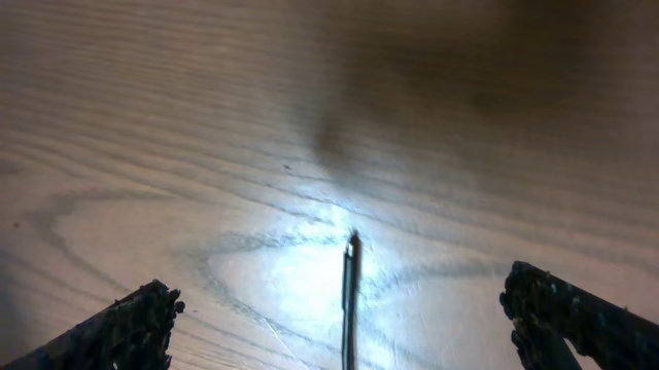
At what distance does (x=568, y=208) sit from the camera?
0.15 metres

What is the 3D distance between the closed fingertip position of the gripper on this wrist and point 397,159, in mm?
88

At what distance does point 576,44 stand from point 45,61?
0.890ft

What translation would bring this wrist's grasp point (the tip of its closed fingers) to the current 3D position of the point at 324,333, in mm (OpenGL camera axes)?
(-1, -50, -93)

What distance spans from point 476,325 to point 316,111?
0.443ft

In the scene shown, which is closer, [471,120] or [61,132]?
[471,120]

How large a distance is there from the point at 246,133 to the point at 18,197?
16.7 centimetres

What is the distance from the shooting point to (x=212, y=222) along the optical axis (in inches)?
7.43

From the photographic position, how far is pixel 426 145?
158 millimetres

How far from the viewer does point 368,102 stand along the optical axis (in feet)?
0.52

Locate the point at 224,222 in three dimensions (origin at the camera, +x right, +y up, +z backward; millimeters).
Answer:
(-57, -22, -187)

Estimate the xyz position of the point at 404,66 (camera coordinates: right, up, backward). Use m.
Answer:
(0.036, 0.054, -0.153)

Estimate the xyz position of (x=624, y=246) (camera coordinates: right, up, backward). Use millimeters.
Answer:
(134, -28, -149)

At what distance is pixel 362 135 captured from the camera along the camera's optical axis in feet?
0.53

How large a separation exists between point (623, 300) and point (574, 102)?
9.5cm

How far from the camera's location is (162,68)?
0.581 feet

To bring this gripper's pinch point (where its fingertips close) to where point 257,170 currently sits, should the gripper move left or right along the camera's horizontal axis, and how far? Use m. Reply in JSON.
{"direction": "left", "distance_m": 0.036}

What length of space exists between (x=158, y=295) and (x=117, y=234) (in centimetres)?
14.2

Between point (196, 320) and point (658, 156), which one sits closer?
point (658, 156)

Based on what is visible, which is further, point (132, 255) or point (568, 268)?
point (132, 255)

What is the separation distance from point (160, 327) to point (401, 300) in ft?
0.40

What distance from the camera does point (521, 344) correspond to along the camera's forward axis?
87 mm

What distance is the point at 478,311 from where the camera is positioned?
16.8 cm

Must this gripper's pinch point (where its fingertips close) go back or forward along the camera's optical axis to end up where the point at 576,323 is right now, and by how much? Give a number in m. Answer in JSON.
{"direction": "back", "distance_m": 0.027}

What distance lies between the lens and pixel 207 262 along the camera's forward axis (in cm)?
19.4
